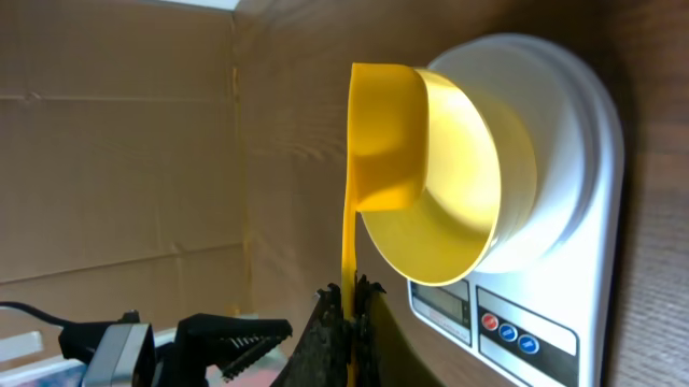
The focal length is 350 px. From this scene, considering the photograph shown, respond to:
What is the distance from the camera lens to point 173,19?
808 mm

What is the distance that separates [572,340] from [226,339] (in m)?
0.24

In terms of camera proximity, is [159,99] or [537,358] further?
[159,99]

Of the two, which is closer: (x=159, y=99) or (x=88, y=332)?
(x=88, y=332)

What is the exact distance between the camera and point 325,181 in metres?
0.49

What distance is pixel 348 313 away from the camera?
0.269 ft

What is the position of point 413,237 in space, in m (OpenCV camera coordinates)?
(0.048, 0.030, 0.231)

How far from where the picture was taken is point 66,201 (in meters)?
0.77

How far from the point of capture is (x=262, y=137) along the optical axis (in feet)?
2.44

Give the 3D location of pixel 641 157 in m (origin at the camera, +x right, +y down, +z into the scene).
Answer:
(0.146, -0.017, 0.169)

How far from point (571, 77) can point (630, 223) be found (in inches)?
3.14

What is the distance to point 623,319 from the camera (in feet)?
0.60

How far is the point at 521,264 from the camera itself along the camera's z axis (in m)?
0.20

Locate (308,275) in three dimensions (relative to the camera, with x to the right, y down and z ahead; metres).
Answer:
(-0.055, 0.141, 0.585)

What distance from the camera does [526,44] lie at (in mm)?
183

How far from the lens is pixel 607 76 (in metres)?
0.18

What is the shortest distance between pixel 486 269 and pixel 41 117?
90.3cm

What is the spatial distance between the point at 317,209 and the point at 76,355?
0.35 meters

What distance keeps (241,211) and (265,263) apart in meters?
0.20

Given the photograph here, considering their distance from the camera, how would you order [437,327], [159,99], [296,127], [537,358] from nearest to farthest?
[537,358] → [437,327] → [296,127] → [159,99]

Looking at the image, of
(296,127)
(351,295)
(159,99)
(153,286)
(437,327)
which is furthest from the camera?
(153,286)

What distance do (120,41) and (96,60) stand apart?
0.07 m

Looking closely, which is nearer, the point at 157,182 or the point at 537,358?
the point at 537,358
